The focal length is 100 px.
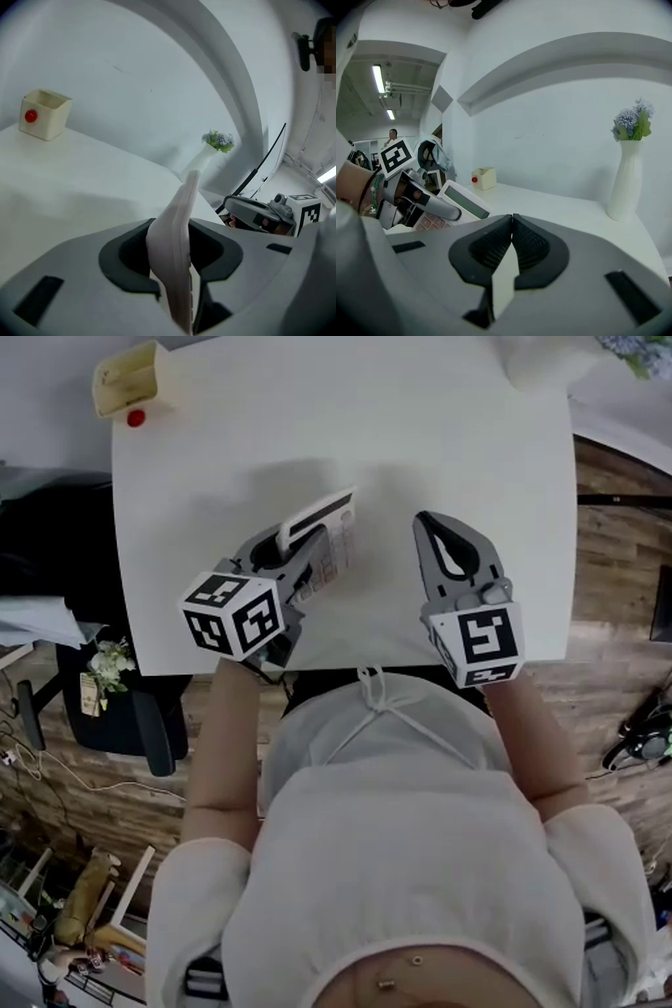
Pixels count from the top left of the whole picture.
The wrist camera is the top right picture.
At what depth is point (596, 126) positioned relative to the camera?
31.7 centimetres

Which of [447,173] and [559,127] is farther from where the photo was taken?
[447,173]

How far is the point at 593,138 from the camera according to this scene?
0.33m

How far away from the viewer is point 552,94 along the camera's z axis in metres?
0.42

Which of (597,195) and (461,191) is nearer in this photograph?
(461,191)

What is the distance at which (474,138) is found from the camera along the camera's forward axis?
0.95 meters

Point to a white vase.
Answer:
[625,183]

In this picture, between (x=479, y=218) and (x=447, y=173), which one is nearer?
(x=479, y=218)

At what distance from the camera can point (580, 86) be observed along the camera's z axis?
1.035ft

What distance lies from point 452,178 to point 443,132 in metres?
0.54

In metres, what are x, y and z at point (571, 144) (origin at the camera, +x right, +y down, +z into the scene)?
(0.327, -0.114, 0.408)

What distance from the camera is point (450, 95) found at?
770mm

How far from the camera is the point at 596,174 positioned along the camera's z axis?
34.7 centimetres

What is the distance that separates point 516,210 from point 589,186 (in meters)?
0.38

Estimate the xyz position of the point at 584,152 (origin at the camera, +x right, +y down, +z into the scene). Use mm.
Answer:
(374, -76, 373)

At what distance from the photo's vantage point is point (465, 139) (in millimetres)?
944

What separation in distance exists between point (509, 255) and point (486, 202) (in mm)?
244

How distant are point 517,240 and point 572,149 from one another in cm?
48.0
